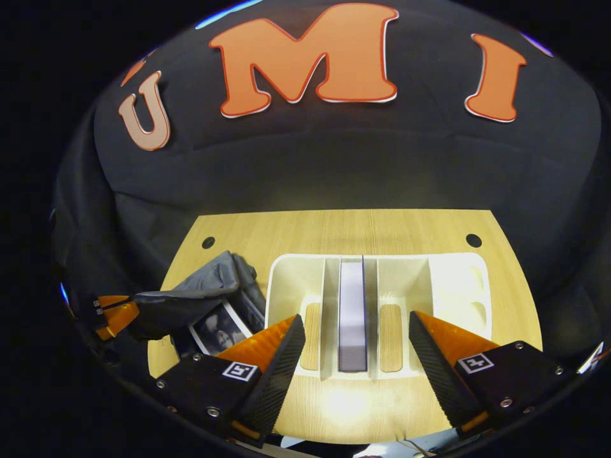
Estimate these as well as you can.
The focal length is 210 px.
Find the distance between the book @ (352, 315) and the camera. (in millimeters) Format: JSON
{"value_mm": 192}
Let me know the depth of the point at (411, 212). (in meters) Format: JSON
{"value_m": 0.562}
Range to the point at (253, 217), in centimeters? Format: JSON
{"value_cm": 68.3}
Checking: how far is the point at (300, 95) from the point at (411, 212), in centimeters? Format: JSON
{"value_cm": 48.3}
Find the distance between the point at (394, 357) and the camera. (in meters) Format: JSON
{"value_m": 0.296}
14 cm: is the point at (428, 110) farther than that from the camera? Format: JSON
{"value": true}
